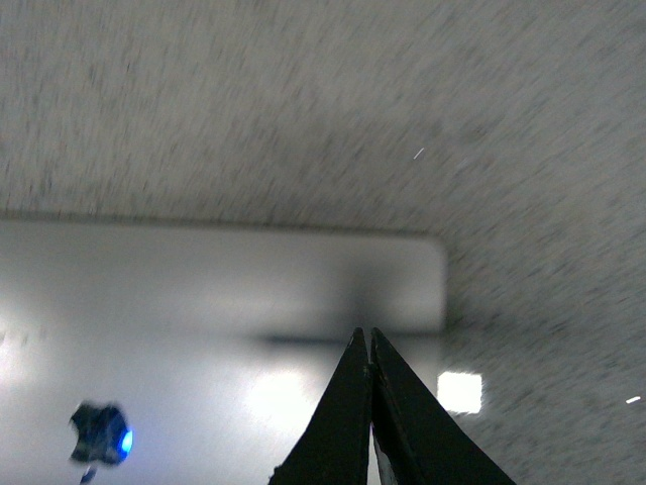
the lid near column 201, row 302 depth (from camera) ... 18.1 cm.
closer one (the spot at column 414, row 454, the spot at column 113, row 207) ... The spot at column 414, row 454.
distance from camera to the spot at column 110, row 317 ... 18.3 cm.
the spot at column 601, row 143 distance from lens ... 18.5 cm.
